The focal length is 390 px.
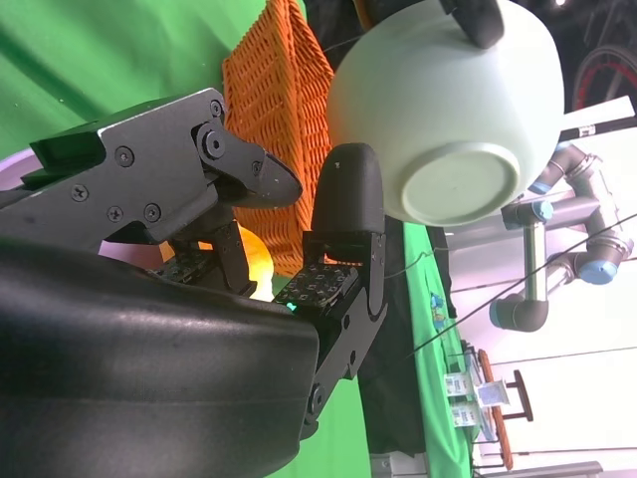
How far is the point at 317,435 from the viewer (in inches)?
15.25

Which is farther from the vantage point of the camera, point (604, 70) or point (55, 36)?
point (604, 70)

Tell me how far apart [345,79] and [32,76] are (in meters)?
0.198

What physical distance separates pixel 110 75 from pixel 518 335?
1986mm

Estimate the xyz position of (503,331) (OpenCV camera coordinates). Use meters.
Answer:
(0.866, 0.446, 1.847)

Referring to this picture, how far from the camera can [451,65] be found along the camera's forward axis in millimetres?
247

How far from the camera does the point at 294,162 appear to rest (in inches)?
11.25

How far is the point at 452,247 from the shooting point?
5.544 ft

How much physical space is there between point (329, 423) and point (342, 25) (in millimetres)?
1044

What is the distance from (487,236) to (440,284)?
703 mm

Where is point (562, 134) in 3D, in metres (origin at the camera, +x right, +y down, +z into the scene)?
(0.511, -0.219, 0.816)

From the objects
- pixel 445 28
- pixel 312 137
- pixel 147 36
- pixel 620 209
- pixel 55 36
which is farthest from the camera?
pixel 620 209

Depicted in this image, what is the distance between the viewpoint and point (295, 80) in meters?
0.308

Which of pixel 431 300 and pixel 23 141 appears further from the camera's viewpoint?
pixel 431 300

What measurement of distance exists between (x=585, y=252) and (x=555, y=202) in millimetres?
232

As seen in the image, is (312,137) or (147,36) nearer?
(147,36)

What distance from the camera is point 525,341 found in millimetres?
1815

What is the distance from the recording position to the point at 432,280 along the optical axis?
39.64 inches

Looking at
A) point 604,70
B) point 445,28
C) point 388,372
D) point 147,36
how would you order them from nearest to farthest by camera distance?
point 445,28, point 147,36, point 388,372, point 604,70

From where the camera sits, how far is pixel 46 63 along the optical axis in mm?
204

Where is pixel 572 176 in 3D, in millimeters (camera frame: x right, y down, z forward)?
(1024, -250, 1570)

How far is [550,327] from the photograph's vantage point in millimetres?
1782

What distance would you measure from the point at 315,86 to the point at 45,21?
12.48 inches
